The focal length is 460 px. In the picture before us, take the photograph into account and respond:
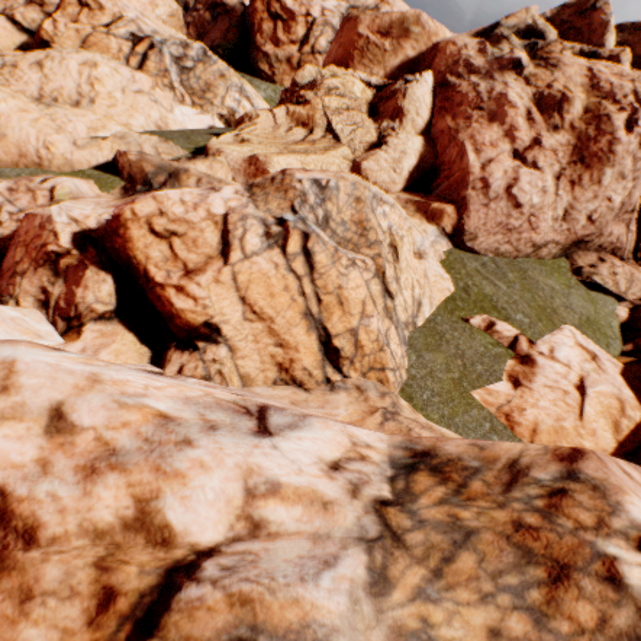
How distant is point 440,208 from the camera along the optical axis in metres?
13.0

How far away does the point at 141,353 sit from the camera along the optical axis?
27.2 ft

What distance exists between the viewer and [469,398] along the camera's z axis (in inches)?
382

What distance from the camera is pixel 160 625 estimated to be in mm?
2621

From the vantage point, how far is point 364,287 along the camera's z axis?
9.10 m

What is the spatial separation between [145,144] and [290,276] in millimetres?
6931

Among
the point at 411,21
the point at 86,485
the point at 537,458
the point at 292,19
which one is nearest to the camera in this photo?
the point at 86,485

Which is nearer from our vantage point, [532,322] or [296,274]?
[296,274]

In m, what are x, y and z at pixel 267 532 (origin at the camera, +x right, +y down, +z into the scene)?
(-0.38, 1.56, 3.29)

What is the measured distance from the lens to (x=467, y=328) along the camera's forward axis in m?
10.9

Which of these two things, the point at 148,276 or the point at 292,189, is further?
the point at 292,189

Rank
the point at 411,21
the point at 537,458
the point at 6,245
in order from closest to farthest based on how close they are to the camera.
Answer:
the point at 537,458, the point at 6,245, the point at 411,21

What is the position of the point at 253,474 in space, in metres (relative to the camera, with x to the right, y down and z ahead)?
(-0.50, 1.17, 3.42)

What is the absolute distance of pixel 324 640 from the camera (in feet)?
8.55

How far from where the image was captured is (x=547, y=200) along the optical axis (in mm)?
12951

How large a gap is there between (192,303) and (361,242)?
3531 mm

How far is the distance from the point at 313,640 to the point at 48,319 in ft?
25.0

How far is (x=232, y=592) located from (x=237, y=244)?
6.55m

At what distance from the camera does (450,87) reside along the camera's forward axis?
50.4 ft

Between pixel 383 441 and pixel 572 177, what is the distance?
38.6 ft

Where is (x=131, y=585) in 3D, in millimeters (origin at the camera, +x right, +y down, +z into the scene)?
(-1147, 1617, 2744)

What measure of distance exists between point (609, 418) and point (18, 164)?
1467cm

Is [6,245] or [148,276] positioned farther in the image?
[6,245]
